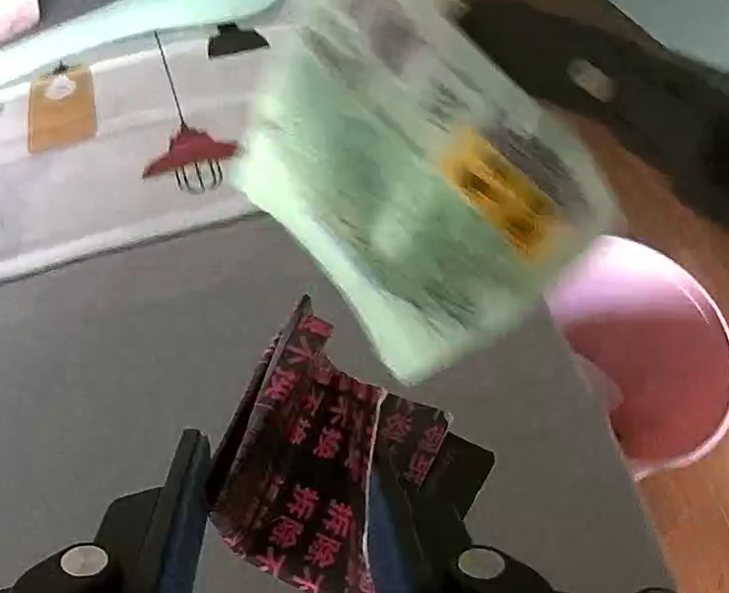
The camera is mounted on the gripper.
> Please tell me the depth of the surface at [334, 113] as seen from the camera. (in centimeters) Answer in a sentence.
Along the camera's viewing axis, the surface at [334, 113] is 16 centimeters out.
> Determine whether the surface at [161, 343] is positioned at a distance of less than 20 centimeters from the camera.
no
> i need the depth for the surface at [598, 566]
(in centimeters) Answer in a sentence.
The estimated depth of the surface at [598, 566] from the camera is 27 centimeters.
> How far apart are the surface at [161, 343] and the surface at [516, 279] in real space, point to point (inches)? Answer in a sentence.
The surface at [161, 343] and the surface at [516, 279] sit about 9 inches from each other.
